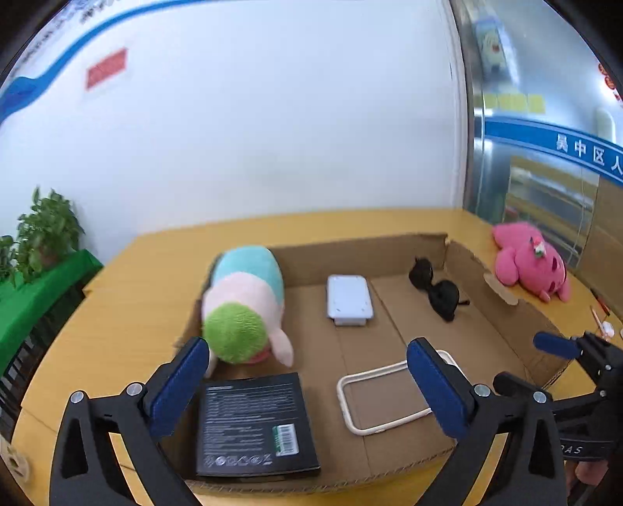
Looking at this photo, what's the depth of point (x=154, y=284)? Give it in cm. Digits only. 45.4
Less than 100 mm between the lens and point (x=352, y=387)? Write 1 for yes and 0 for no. 0
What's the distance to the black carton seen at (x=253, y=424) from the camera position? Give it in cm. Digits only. 16.5
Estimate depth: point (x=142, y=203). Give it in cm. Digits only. 72.5
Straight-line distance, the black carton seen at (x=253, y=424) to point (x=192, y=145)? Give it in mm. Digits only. 816
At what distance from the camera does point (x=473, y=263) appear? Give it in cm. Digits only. 35.0
